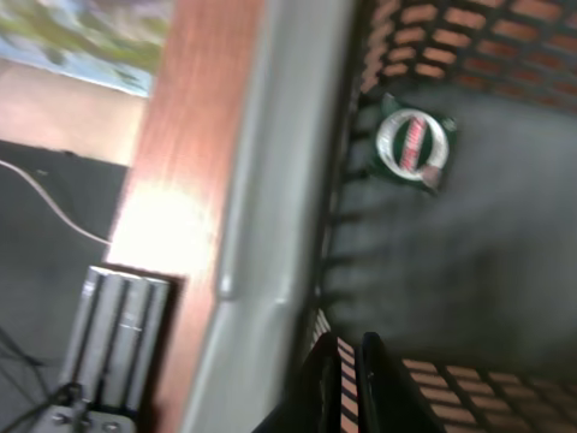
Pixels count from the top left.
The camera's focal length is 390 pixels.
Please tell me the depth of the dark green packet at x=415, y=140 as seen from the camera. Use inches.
The estimated depth of the dark green packet at x=415, y=140 from the camera is 12.0 in.
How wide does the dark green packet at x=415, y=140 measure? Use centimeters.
The physical width of the dark green packet at x=415, y=140 comes out to 6.1 cm.
